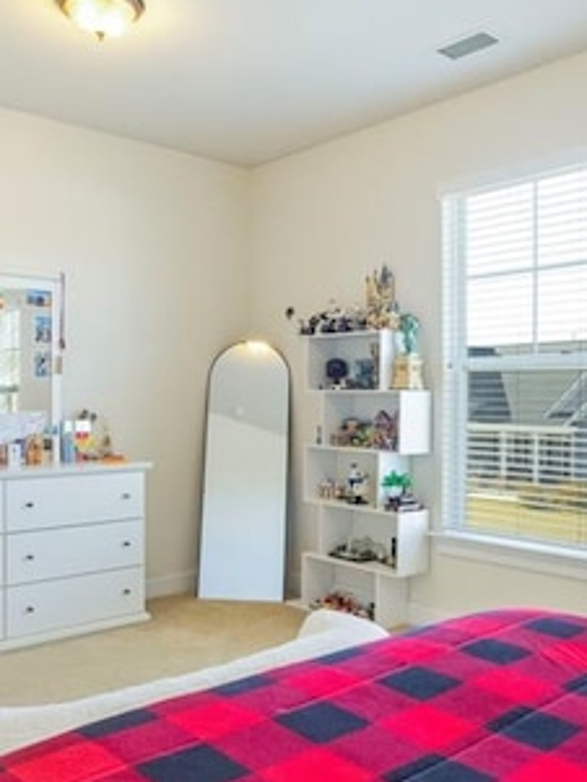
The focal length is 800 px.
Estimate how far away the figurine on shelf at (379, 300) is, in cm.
433.6
